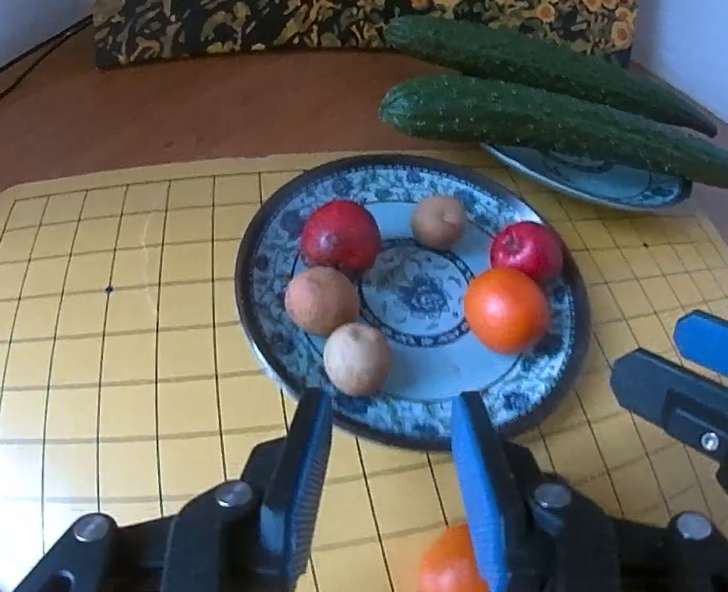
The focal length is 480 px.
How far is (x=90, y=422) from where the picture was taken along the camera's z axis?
0.15 meters

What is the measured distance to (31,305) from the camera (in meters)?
0.17

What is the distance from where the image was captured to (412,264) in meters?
0.21

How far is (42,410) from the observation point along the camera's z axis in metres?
0.15

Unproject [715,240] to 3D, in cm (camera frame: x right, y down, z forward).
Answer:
(24.2, -3.6, 26.2)

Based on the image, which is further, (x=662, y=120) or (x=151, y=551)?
(x=662, y=120)

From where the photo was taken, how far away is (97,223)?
205mm

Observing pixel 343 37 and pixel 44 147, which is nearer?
pixel 44 147

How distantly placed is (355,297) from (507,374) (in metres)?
0.07

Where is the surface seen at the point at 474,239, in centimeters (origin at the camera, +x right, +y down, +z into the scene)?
(5.2, -2.7, 22.1)

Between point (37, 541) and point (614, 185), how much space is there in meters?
0.34

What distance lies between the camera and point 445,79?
213 millimetres

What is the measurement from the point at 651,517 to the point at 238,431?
16.5cm

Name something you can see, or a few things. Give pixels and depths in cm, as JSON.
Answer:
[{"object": "yellow mat", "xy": [95, 373], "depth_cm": 16.3}, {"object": "cucumbers", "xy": [563, 115], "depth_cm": 21.8}, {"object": "fruit plate", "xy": [553, 373], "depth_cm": 17.6}]

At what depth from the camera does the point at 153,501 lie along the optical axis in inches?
5.48

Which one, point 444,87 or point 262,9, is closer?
point 444,87

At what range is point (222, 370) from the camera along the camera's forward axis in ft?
0.56

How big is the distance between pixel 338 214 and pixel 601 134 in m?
0.15
